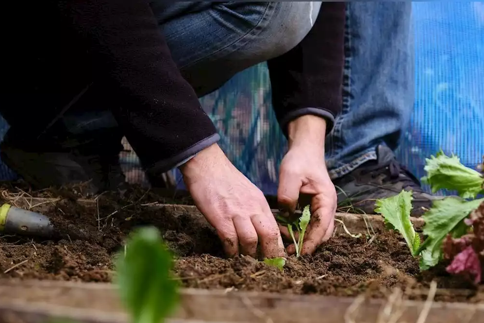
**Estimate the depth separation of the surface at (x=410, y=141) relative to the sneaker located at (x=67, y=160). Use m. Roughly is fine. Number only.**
0.2

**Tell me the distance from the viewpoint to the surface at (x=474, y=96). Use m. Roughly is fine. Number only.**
1.5

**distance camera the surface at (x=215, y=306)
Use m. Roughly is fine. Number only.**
0.7

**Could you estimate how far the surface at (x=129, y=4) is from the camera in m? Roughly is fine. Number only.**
1.0

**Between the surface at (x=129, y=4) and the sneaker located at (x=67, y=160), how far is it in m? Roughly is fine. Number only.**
0.4

